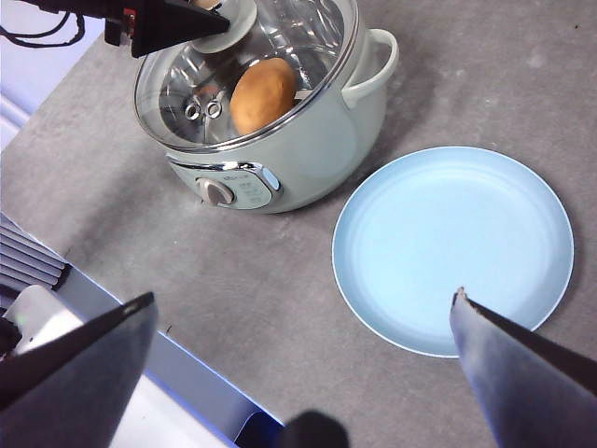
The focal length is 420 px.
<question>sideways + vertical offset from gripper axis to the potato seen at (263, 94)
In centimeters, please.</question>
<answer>4.2 centimetres left, 3.9 centimetres up</answer>
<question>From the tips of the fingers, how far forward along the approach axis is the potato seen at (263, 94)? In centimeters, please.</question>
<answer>32.8 centimetres</answer>
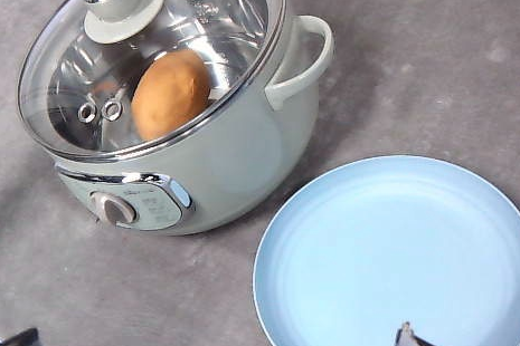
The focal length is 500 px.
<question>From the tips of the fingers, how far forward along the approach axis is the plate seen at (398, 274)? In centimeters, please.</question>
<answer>23.6 centimetres</answer>
